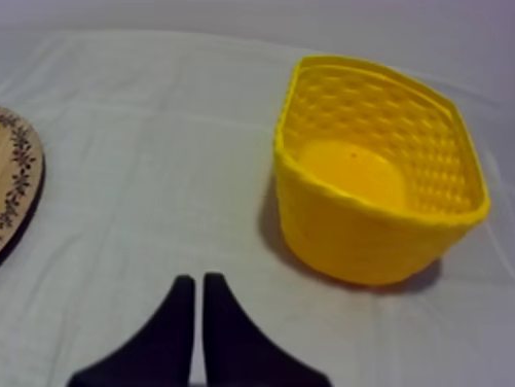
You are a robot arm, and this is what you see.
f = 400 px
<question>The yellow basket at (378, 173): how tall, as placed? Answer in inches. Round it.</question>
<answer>4 inches</answer>
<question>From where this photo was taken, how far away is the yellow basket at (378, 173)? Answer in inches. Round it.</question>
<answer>17 inches</answer>
